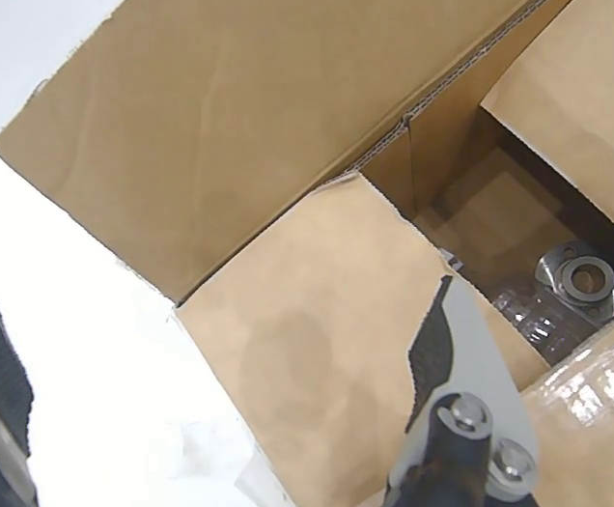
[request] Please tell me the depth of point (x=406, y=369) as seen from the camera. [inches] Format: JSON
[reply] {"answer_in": 8.1}
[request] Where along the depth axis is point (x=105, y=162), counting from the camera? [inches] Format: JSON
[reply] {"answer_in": 7.7}
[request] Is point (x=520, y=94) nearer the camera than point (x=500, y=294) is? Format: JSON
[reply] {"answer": true}
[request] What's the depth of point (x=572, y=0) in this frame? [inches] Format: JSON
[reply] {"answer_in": 9.7}
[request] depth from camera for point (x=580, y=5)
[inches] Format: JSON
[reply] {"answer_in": 9.5}
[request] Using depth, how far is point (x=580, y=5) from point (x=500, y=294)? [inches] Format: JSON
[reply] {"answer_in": 7.1}
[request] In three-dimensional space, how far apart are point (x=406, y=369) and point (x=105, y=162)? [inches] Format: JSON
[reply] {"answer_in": 6.3}
